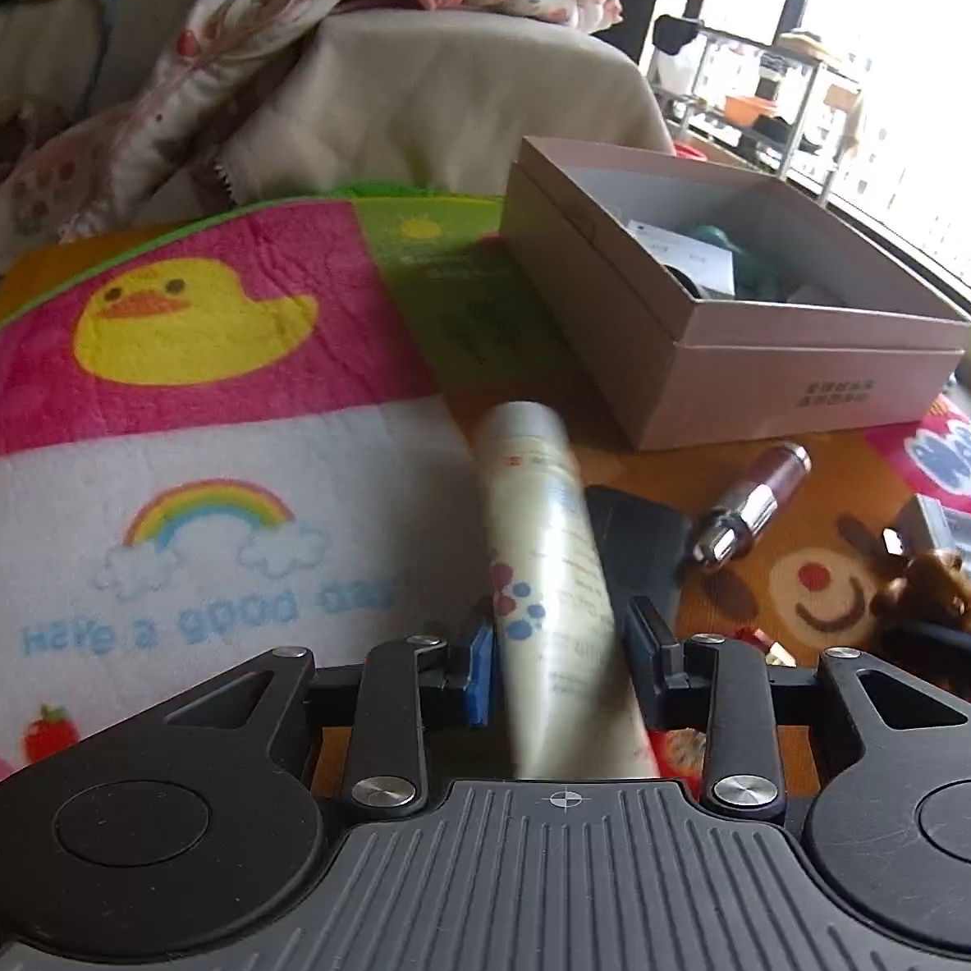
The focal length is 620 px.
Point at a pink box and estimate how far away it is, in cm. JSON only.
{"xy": [682, 368], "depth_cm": 21.3}
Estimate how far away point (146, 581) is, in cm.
14.5
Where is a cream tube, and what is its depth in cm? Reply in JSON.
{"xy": [572, 710], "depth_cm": 11.1}
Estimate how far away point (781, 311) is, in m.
0.212
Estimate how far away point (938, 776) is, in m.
0.056
